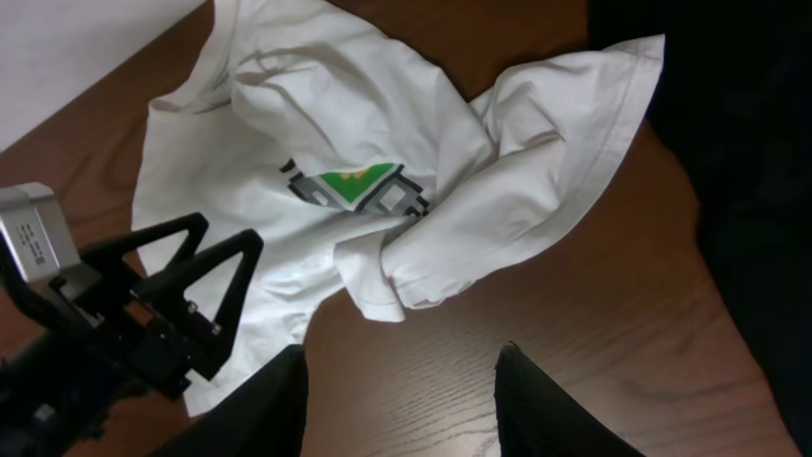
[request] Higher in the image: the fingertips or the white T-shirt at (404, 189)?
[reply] the white T-shirt at (404, 189)
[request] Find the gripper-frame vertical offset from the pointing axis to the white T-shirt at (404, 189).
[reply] 0.055 m down
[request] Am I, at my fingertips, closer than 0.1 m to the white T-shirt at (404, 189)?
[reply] no
